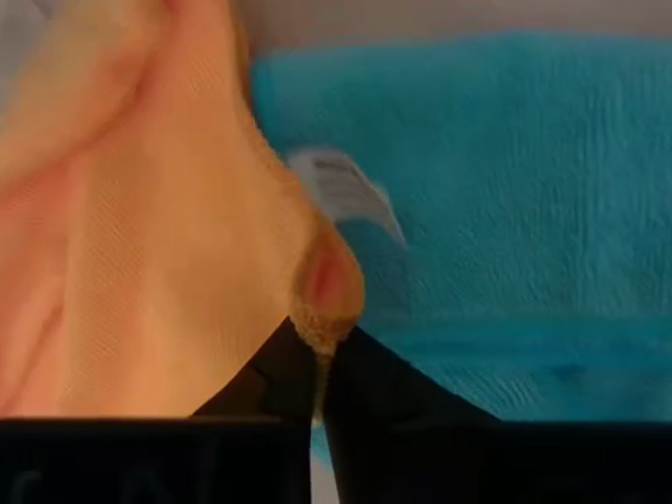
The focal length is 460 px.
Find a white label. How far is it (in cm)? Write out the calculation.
Location: (340, 189)
Edge pixels: (299, 148), (398, 243)
Size in pixels = sqrt((398 - 299)**2 + (243 - 148)**2) = 137 px
True size ~ 3.8 cm
Depth = focal length * true size / size in pixels = 460 * 3.8 / 137 = 12.8 cm
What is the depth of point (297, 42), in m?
0.142
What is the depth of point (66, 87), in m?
0.168
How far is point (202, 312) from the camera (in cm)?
14.9
